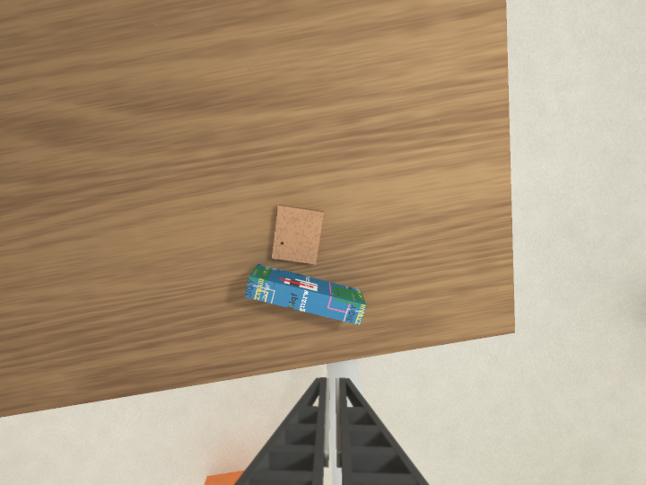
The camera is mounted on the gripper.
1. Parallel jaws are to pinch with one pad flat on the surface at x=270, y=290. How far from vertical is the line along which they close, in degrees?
0°
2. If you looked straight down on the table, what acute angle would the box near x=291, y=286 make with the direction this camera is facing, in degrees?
70°
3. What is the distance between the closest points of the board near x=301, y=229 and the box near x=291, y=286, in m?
0.016 meters
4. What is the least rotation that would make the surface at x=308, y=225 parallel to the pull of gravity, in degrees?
90°
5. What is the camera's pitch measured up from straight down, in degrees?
13°
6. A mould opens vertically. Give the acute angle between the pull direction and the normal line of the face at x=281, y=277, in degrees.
90°
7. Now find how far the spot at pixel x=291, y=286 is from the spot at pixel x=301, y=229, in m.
0.073 meters
